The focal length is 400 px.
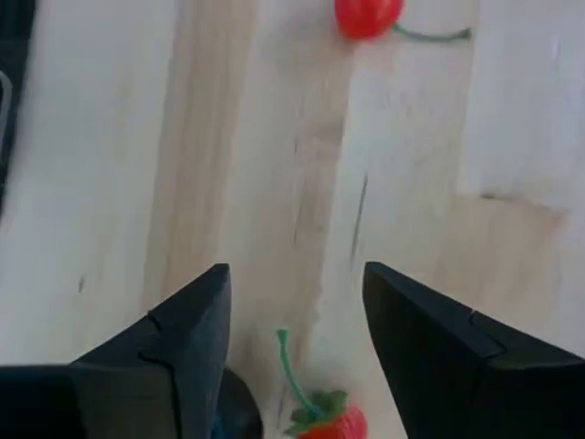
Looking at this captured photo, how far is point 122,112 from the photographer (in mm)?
161

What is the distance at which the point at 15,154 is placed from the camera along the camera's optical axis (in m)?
0.161

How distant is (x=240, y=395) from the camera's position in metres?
0.151

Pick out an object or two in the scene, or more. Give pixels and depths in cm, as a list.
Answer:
- stemmed strawberry (326,418): 14.3 cm

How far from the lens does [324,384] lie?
15.4 centimetres

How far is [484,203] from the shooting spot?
0.511 feet

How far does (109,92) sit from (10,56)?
0.042 meters

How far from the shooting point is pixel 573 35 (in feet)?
0.517

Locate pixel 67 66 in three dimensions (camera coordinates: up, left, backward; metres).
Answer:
(0.065, 0.096, -0.163)

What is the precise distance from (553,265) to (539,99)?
6.3cm

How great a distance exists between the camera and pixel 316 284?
0.156 metres

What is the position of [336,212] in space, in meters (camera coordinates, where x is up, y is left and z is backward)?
(0.003, -0.017, -0.157)

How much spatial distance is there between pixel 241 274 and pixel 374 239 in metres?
0.054

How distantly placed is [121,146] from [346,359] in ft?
0.409

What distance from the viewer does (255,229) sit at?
0.157 meters
